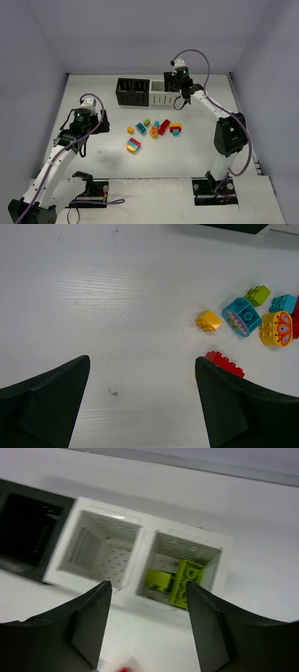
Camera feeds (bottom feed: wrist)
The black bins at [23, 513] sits 252 mm from the camera.
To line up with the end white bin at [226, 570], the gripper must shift right.
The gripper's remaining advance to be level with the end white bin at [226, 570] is 35 mm.
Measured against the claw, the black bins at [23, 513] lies left.
